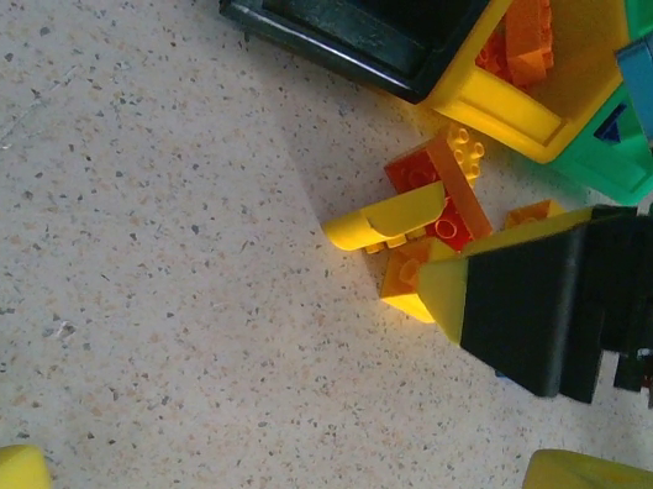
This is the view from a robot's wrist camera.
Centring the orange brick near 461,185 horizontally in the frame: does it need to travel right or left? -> Left.
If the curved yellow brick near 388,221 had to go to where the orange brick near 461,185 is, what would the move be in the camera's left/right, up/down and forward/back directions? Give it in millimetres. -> Right by 48 mm, up by 25 mm, forward by 33 mm.
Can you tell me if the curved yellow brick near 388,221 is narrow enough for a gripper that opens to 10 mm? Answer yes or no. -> No.
